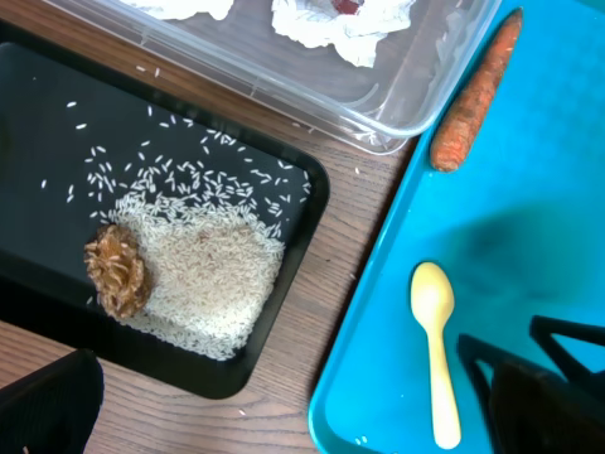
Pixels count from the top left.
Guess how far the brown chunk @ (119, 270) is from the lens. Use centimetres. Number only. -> 29.3
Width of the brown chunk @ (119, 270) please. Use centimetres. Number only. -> 3.8
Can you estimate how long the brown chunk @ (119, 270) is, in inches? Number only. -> 2.6
